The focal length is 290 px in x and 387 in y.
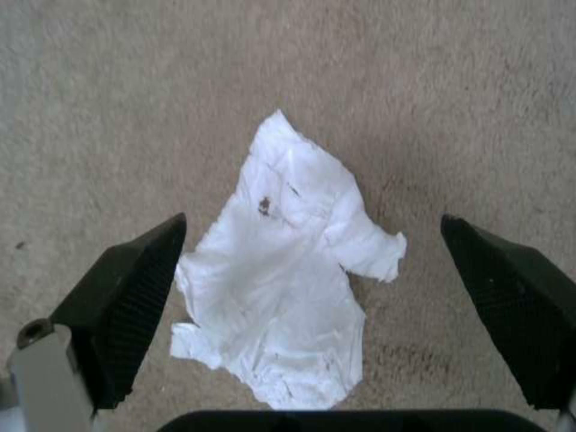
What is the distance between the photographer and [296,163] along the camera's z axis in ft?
0.539

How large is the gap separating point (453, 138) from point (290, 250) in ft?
0.360

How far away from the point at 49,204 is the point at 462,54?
0.250m

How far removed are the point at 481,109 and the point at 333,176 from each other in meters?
0.096

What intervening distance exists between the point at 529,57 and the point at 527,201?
0.066 meters

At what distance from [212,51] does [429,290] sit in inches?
6.48

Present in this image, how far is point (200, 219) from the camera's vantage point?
0.552 feet

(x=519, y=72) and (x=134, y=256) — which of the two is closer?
(x=134, y=256)

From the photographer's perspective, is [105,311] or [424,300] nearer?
[105,311]

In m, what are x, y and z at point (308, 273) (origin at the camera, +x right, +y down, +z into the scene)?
(0.011, 0.024, 0.159)

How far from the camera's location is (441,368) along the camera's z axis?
17.0 cm

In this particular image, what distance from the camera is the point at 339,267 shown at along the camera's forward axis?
6.37 inches

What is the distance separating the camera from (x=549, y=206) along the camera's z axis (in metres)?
0.174

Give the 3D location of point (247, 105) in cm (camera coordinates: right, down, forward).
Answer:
(-2.3, -4.8, 17.0)

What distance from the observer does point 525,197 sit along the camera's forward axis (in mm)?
174

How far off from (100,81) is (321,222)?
140 millimetres

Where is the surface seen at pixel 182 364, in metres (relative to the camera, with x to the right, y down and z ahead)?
(-0.059, 0.063, 0.165)

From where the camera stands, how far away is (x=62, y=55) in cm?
16.7

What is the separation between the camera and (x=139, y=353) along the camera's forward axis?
89 millimetres

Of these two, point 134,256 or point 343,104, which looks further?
point 343,104

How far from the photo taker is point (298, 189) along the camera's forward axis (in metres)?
0.164
